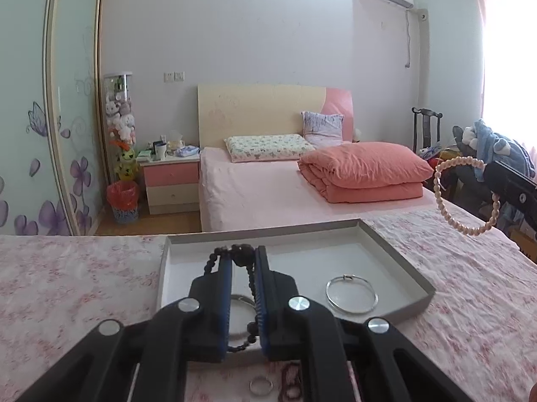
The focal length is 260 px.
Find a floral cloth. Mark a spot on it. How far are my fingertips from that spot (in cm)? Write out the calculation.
Where the fingertips would meet: pixel (242, 259), depth: about 13.1 cm
Floral cloth: pixel (242, 147), depth: about 190.7 cm
Forward = object depth - fingertip depth = 190.7 - 13.1 = 177.6 cm
Right of the fingertips: about -0.1 cm
Down from the fingertips: about -36.0 cm
Straight-line distance = sqrt(forward^2 + right^2 + down^2) = sqrt(177.6^2 + (-0.1)^2 + (-36.0)^2) = 181.2 cm
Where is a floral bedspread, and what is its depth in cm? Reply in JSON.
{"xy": [66, 296], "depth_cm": 27.3}
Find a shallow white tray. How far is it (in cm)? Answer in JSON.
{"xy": [315, 254], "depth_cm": 38.2}
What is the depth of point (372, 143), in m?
1.422
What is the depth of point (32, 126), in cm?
98.6
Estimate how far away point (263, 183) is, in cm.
148.2
